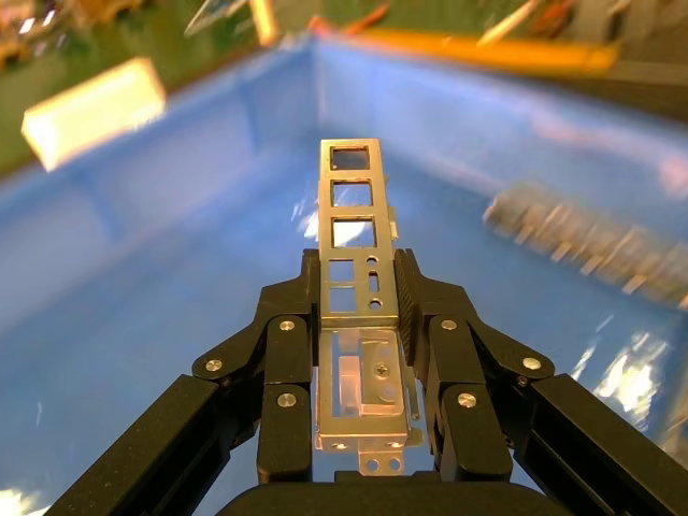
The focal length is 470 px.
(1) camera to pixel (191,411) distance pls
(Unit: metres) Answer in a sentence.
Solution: Pixel (191,411) lies at roughly 0.092 metres from the camera.
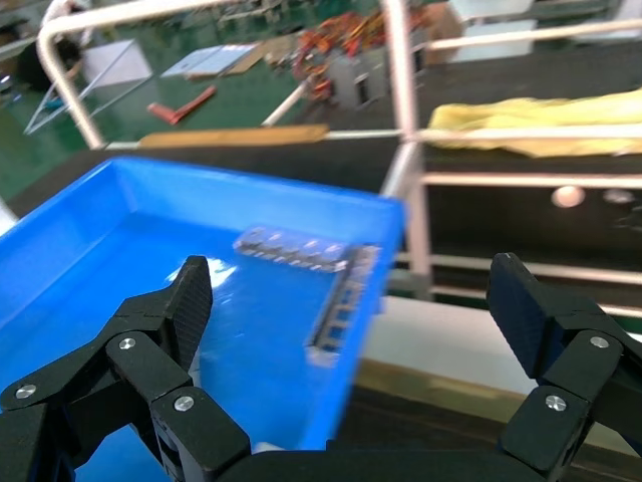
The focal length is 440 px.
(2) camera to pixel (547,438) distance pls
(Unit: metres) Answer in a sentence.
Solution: Pixel (547,438) lies at roughly 0.076 metres from the camera.
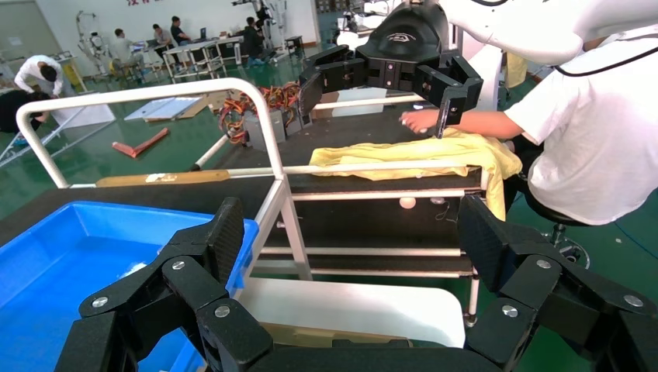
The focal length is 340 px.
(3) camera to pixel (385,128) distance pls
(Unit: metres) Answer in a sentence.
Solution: Pixel (385,128) lies at roughly 1.496 metres from the camera.
